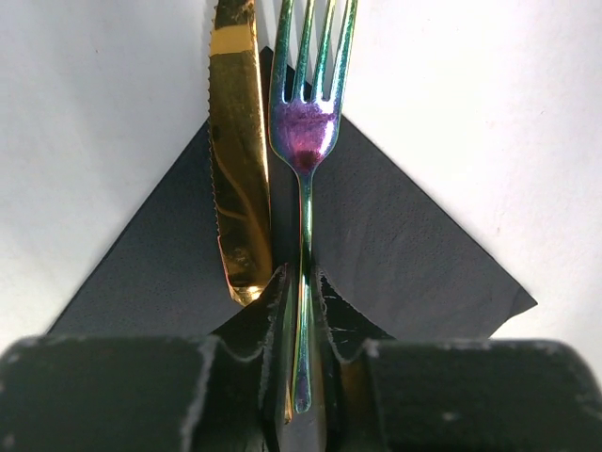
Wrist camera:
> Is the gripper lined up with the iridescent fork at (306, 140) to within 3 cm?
No.
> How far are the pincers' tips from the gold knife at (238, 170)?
4.9 cm.
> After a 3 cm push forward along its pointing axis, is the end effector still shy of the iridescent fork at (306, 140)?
No.
